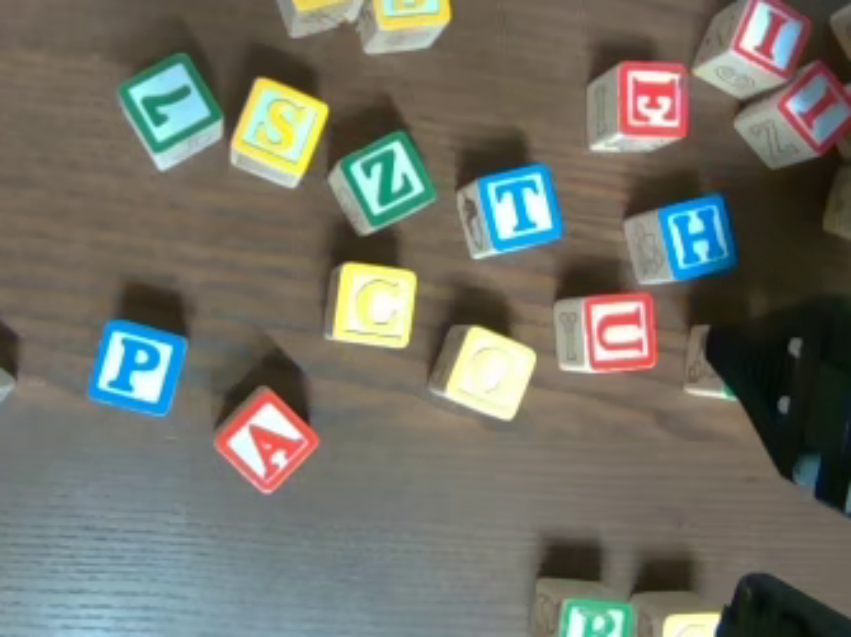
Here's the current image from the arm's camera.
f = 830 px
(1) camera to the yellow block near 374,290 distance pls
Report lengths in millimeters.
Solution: ~319 millimeters.
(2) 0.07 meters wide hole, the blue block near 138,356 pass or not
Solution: Yes.
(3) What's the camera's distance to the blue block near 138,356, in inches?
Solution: ~12.1 inches.
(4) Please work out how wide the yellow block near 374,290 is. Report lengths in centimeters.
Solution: ~3.2 centimeters.
